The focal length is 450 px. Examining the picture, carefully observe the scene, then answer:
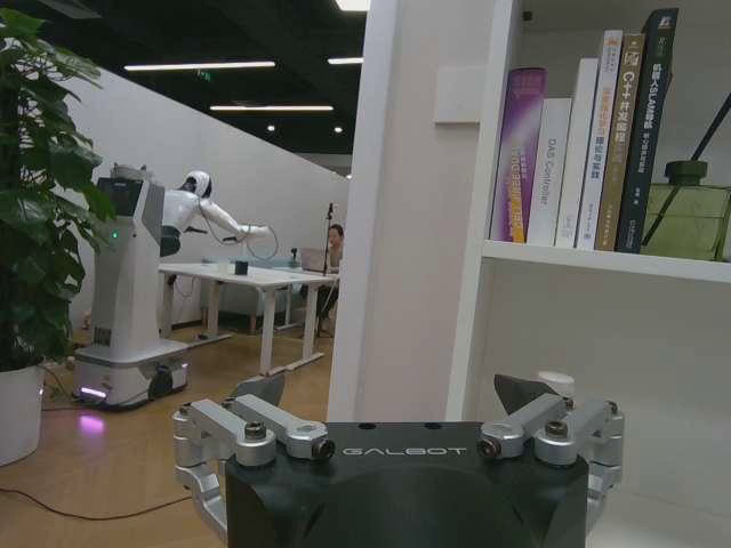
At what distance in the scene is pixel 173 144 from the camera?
13.783 ft

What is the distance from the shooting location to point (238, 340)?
4.293 metres

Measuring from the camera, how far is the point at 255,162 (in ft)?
17.257

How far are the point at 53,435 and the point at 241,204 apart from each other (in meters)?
3.342

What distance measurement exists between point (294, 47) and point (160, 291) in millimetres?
3783

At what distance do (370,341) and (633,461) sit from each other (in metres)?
0.446

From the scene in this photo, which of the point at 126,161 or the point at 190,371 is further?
the point at 126,161

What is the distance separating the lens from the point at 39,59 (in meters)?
1.848

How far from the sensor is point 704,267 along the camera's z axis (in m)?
0.421

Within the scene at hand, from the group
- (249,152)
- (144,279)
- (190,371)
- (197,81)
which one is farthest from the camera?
(197,81)

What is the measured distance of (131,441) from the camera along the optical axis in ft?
7.126

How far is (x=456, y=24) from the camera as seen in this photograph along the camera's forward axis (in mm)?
728

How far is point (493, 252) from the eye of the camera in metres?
0.486

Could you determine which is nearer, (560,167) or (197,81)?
(560,167)

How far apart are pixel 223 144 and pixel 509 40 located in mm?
4756

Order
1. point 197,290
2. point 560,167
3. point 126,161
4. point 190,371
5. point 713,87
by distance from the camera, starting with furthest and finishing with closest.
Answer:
point 197,290 > point 126,161 > point 190,371 > point 713,87 > point 560,167

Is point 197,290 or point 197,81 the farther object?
point 197,81

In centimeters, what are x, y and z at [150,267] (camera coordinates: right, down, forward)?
(-123.7, -6.7, 255.4)

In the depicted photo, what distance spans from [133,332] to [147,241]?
1.693 feet

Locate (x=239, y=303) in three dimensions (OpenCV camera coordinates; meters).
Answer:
(-1.287, 0.240, 4.536)

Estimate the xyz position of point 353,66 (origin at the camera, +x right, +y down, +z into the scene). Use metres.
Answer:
(-0.187, -3.073, 6.447)

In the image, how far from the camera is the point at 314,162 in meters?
6.772

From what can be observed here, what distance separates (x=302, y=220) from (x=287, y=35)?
7.555 feet
